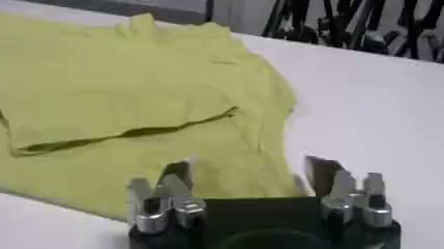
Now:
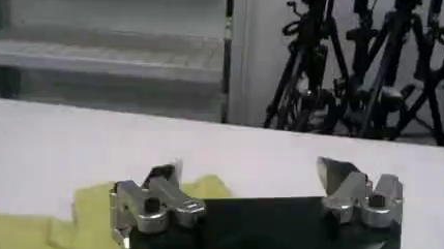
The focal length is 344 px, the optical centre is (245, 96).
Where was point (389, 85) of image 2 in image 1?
[372, 28]
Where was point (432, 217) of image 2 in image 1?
[368, 96]
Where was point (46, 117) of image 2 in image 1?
[29, 11]
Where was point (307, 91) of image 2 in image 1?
[291, 27]
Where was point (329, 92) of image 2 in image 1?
[313, 30]
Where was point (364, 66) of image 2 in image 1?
[349, 7]
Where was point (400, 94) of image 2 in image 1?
[382, 39]
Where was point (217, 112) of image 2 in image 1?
hidden
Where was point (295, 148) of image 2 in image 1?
[260, 47]
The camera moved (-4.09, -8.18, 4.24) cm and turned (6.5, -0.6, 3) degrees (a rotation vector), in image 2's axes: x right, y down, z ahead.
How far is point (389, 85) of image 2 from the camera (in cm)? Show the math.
In image 1: (372, 28)
Lens distortion: small
Without the rotation = (372, 28) rotated by (-6.5, 0.6, -3) degrees = (371, 61)
Disparity in y = 61 − 85 = -24 px
Pixels from centre = 61 − 96 = -35 px
Depth = (focal length × move down − pixels from centre × move ahead) / disparity = (344 × (-8.18) − (-35) × 4.24) / (-24) = (-2813.92 − (-148.4)) / (-24) = -2665.52 / (-24) = 111.1 cm
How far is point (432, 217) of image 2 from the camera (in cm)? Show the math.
In image 1: (368, 96)
Lens distortion: small
Without the rotation = (368, 96) rotated by (-6.5, 0.6, -3) degrees = (374, 129)
Disparity in y = 129 − 217 = -88 px
Pixels from centre = 129 − 96 = 33 px
Depth = (focal length × move down − pixels from centre × move ahead) / disparity = (344 × (-8.18) − 33 × 4.24) / (-88) = (-2813.92 − 139.92) / (-88) = -2953.84 / (-88) = 33.6 cm
